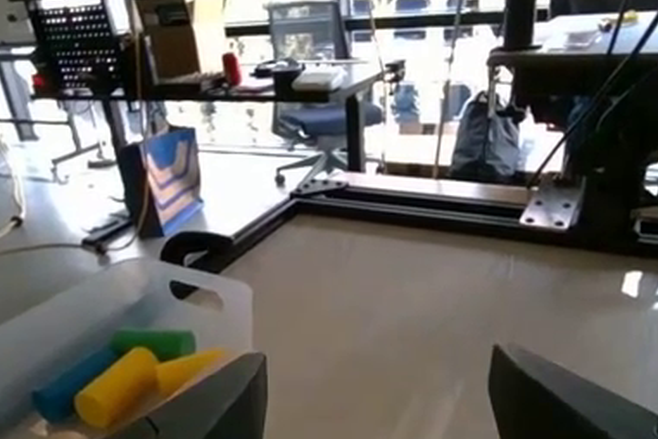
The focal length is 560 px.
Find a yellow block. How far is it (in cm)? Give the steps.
Pixel: (109, 398)
Edges: (84, 419), (155, 359)
Span in pixels = √((155 − 84)² + (419 − 359)²) = 93 px
Actual span ≈ 6.2 cm
Distance from the camera = focal length × actual span ÷ span in pixels = 560 × 6.2 ÷ 93 = 37.3 cm
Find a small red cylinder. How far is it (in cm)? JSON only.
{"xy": [232, 69], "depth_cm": 218.9}
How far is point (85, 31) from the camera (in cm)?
227.6
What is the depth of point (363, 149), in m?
2.352
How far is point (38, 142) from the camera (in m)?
4.374
